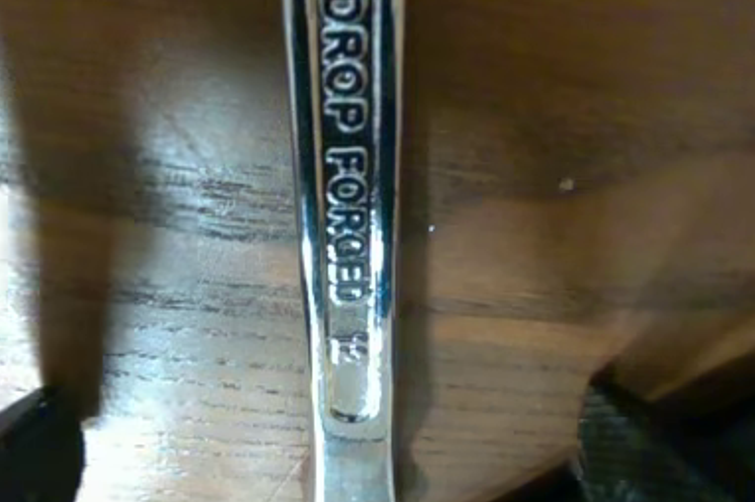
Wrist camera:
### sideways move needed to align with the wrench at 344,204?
Right: 3 millimetres.

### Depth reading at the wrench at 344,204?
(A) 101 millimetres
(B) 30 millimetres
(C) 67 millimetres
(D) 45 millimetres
C

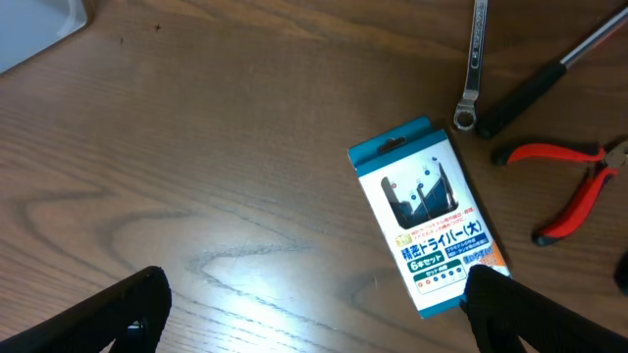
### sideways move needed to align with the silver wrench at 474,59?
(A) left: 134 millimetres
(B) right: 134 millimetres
B

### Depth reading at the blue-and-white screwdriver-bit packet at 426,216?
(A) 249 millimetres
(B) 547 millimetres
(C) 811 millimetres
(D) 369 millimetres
A

